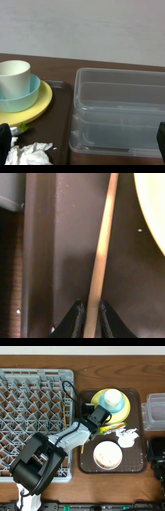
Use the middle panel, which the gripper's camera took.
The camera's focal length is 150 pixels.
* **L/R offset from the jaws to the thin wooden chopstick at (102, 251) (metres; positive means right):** 0.009
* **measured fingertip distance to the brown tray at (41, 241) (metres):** 0.052
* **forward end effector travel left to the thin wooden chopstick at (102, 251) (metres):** 0.017
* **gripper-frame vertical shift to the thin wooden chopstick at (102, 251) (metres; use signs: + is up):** 0.032
